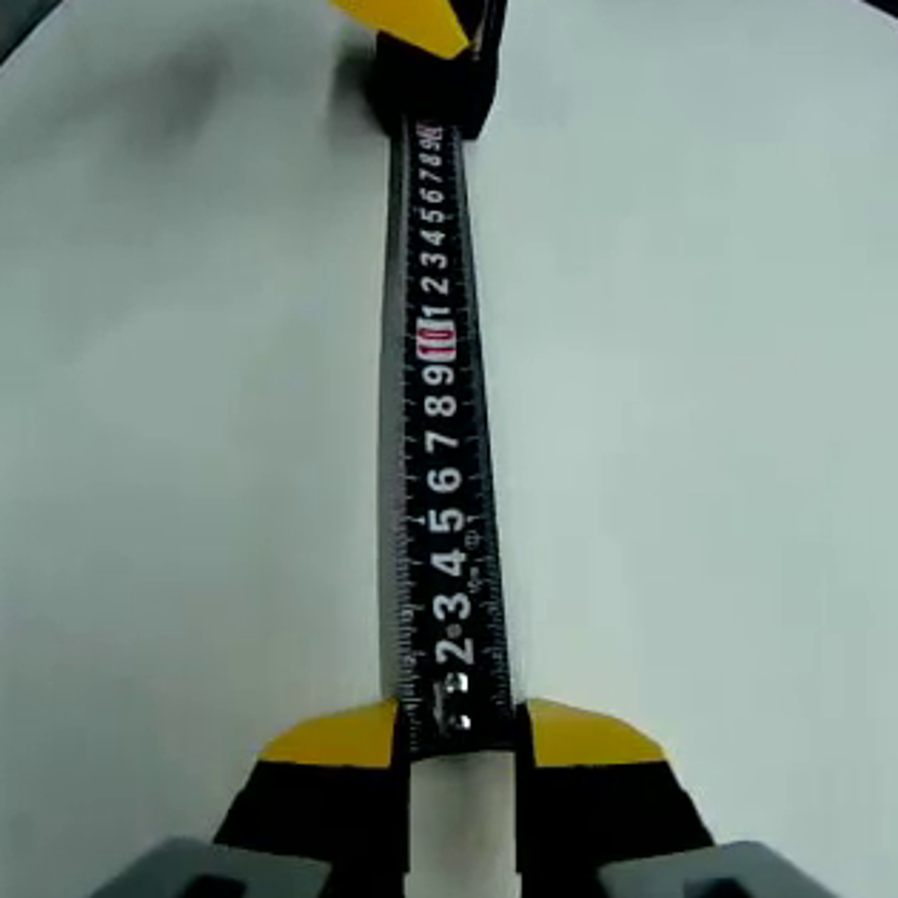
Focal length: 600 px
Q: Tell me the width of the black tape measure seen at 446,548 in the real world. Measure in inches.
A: 1.0 in
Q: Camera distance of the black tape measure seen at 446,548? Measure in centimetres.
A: 13.0 cm
